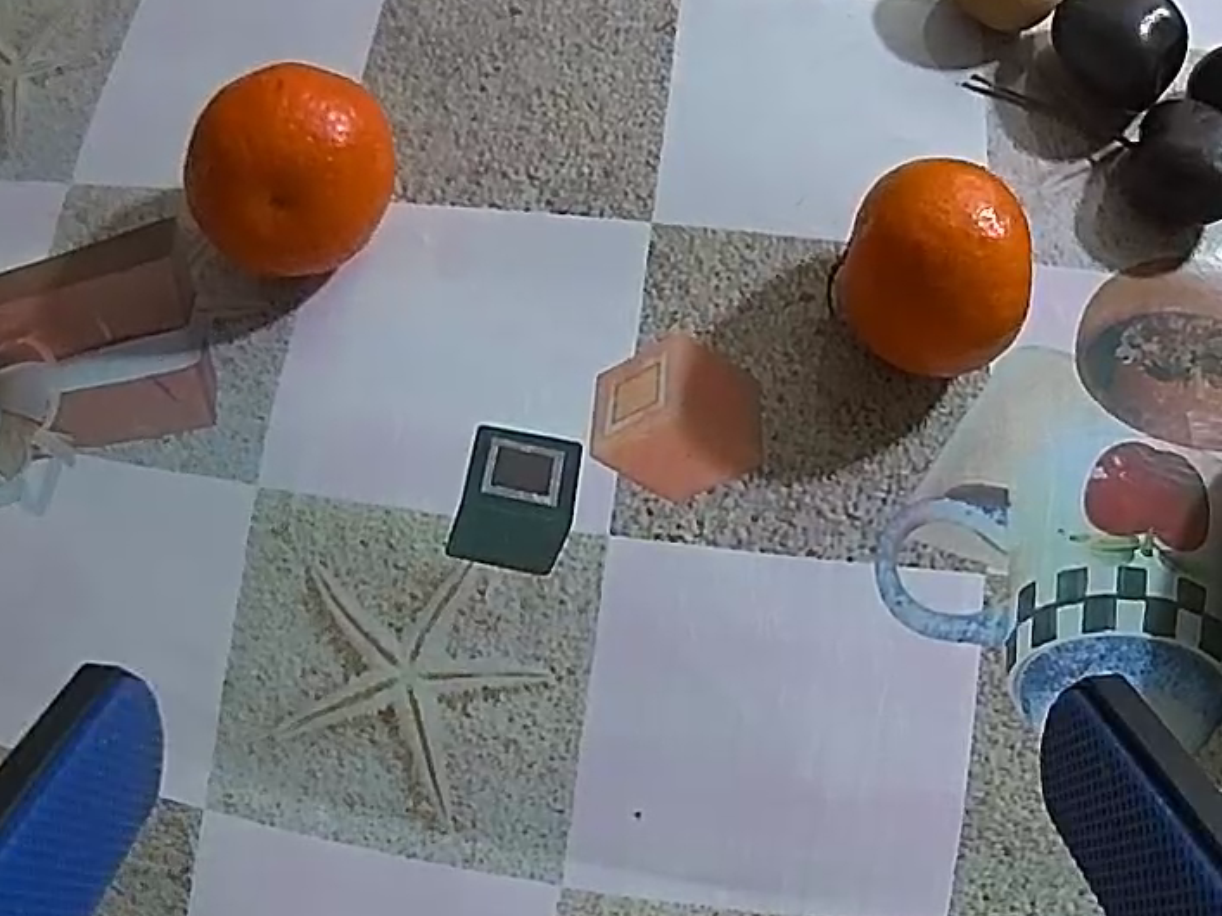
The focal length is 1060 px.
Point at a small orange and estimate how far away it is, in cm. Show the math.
Position in the image: (291, 165)
Opposite edges: (289, 63), (289, 275)
Size in the image = 275 - 63 = 212 px
True size: about 3.9 cm
Distance = focal length * true size / size in the image = 1060 * 3.9 / 212 = 19.5 cm
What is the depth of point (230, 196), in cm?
18.1
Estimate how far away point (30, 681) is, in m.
0.183
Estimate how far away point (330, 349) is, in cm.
20.0
